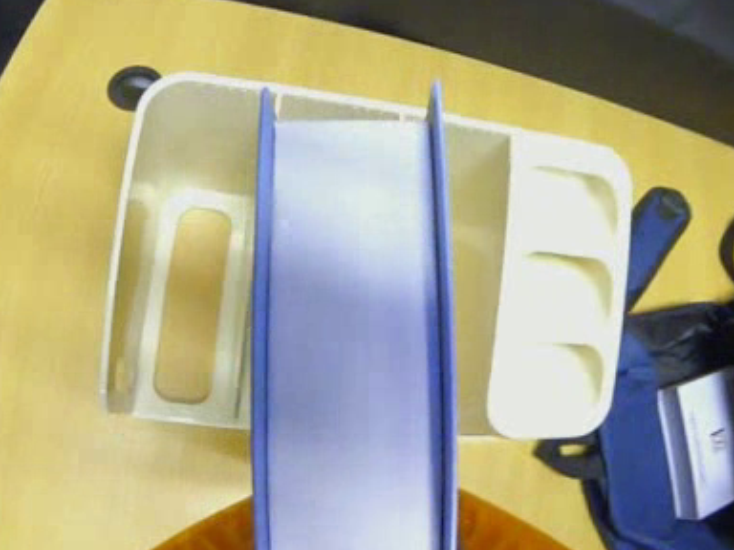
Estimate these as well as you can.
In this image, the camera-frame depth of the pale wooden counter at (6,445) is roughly 0.394 m.
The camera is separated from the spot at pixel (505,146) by 0.384 m.
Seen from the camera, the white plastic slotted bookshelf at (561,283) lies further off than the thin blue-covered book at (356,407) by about 0.274 m.
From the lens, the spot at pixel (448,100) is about 0.606 m away.
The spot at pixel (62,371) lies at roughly 0.427 m from the camera.
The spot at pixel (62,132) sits 0.484 m from the camera.
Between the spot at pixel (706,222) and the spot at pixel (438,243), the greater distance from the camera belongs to the spot at pixel (706,222).
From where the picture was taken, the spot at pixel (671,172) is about 0.655 m away.
